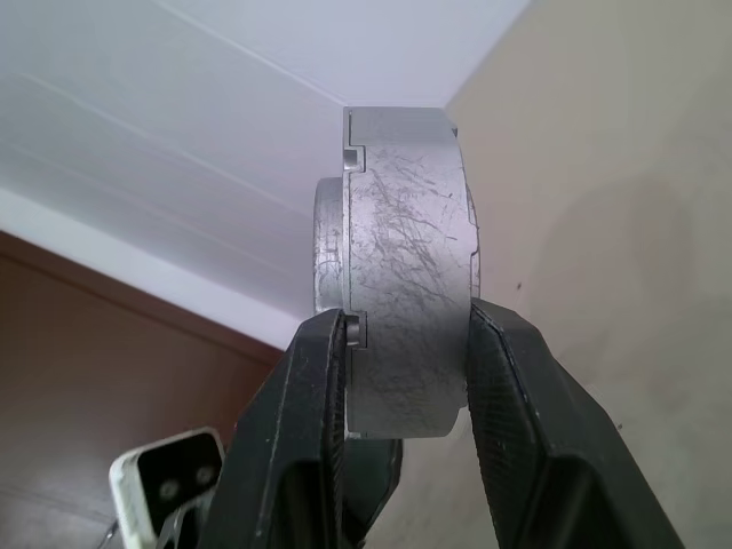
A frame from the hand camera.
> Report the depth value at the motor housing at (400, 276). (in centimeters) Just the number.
9.1
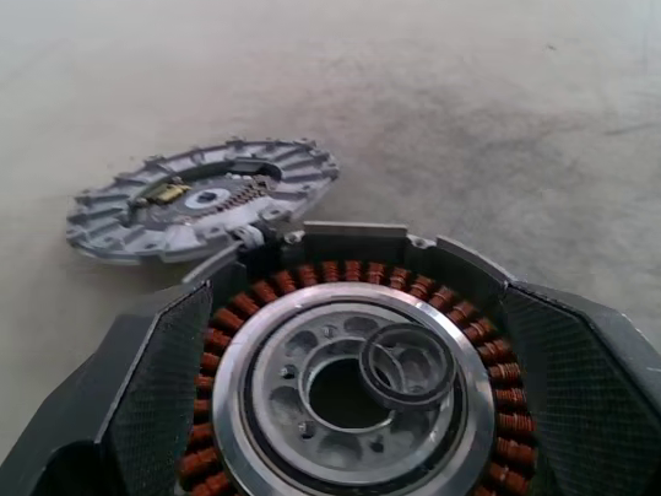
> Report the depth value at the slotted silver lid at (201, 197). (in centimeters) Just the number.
16.3
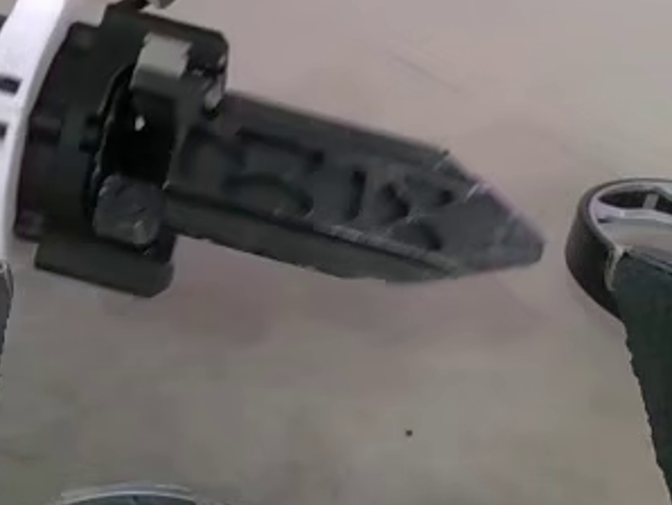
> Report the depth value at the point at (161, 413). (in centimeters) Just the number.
21.8
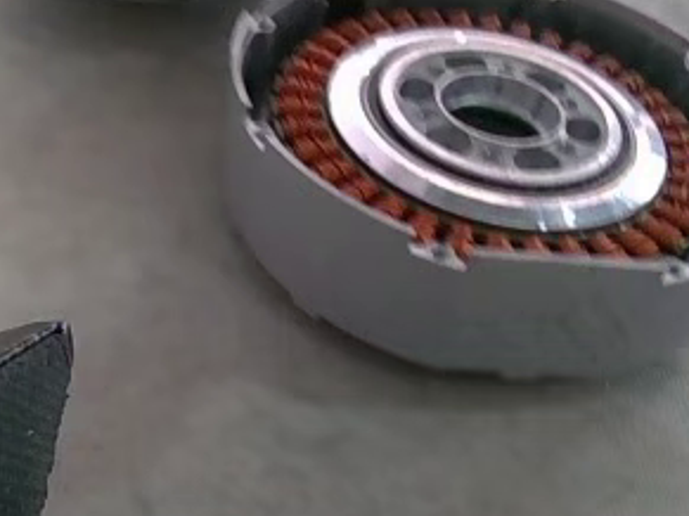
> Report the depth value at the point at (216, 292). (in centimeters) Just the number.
15.8
